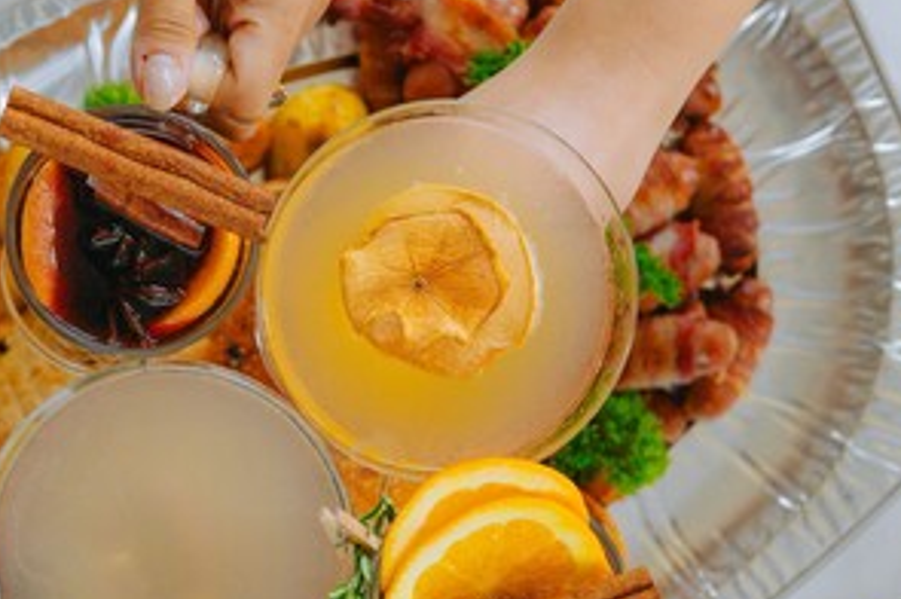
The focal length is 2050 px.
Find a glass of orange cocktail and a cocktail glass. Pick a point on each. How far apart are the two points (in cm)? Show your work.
Glass of orange cocktail: at (447, 288), depth: about 55.3 cm
Cocktail glass: at (160, 551), depth: about 59.8 cm
Offset in the image plane: about 10.8 cm
Depth offset = 59.8 - 55.3 = 4.5 cm
Total distance = sqrt(offset in the image plane^2 + depth offset^2) = sqrt(10.8^2 + 4.5^2) = 11.7 cm
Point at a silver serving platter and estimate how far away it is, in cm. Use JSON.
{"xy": [74, 38], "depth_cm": 75.0}
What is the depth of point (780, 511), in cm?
77.9
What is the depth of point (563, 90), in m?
0.64
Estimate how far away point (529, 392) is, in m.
0.58
